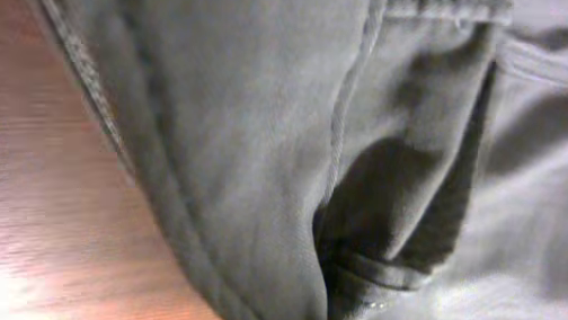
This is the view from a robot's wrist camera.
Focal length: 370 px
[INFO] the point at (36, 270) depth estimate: 6.5 in
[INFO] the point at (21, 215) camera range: 6.1 in
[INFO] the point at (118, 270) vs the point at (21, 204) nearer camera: The point at (21, 204)
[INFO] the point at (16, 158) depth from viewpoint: 5.8 in
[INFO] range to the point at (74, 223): 6.4 in
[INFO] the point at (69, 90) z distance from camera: 5.6 in
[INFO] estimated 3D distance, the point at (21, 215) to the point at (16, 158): 1.0 in
